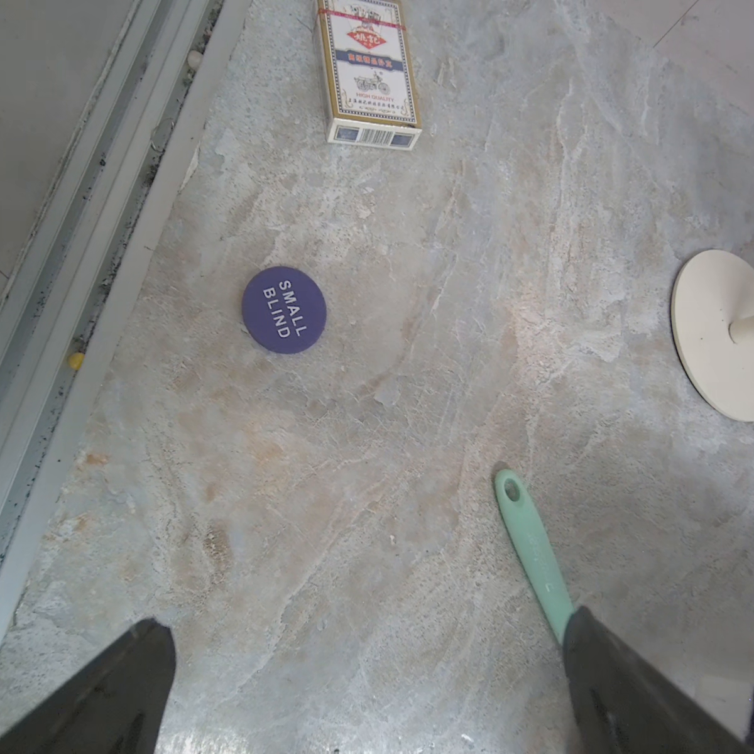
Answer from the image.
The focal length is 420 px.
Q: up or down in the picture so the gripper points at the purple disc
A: up
